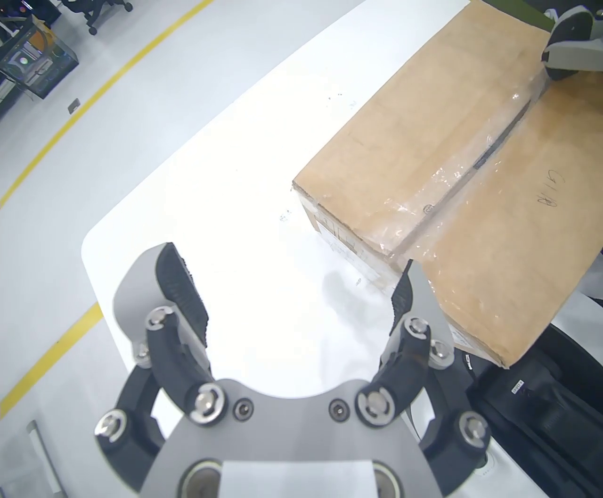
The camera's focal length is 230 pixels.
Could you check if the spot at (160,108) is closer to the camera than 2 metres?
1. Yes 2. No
1

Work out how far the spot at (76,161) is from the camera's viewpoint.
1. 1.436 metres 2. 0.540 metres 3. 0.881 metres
1

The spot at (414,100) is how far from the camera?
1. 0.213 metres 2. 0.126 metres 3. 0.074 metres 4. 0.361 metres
1

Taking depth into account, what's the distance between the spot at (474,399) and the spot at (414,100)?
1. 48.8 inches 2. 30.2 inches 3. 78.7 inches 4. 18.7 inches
2

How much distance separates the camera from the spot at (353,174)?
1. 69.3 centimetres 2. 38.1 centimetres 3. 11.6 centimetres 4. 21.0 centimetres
4

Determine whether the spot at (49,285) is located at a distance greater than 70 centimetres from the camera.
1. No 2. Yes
2

